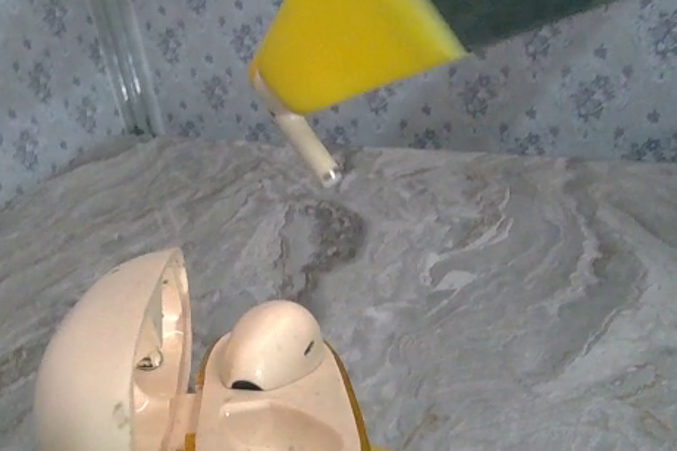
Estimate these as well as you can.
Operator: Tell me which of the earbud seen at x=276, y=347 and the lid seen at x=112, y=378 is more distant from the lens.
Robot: earbud
